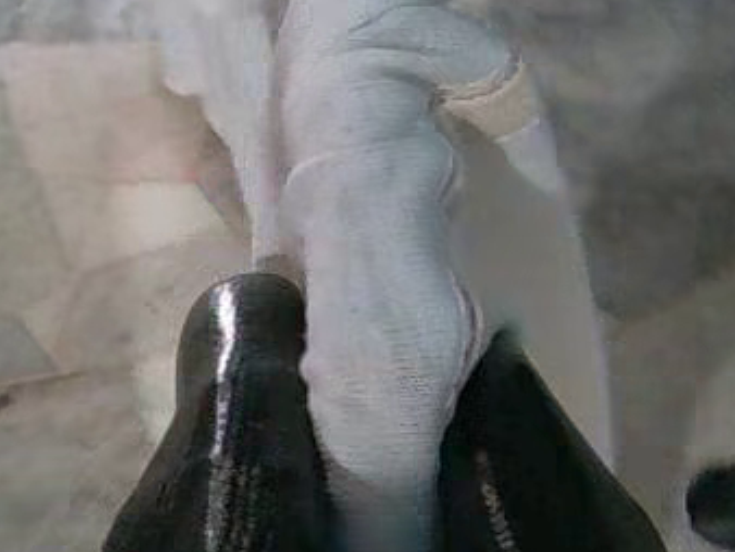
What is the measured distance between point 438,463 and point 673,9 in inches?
39.11

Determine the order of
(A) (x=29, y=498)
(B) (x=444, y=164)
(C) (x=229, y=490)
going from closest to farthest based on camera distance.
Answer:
(C) (x=229, y=490), (B) (x=444, y=164), (A) (x=29, y=498)

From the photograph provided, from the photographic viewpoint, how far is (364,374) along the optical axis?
66 mm

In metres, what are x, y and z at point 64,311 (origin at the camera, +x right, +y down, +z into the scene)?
(-0.311, 0.036, 0.883)

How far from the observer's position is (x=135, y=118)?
987mm

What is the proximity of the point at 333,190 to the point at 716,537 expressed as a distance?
0.73m

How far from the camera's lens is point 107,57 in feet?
3.42

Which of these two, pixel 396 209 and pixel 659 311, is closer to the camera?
pixel 396 209

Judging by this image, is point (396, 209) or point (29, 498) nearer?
point (396, 209)

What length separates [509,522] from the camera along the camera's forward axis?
0.06 m

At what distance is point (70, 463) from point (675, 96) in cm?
69.9

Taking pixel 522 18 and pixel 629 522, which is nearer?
pixel 629 522

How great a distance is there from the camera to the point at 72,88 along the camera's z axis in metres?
1.02

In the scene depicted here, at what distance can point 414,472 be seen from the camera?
0.07 metres

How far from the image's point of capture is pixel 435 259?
0.236 ft

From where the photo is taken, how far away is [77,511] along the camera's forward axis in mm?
791

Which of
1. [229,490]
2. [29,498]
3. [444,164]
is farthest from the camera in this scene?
[29,498]

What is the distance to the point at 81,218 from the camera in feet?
3.06

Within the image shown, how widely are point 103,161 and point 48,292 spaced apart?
165 mm

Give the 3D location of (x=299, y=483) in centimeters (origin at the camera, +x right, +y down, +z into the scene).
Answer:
(-0.5, 1.5, 6.2)

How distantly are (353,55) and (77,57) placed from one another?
1.05 metres

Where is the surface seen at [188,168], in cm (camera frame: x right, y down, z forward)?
(-19.4, -11.8, 94.5)
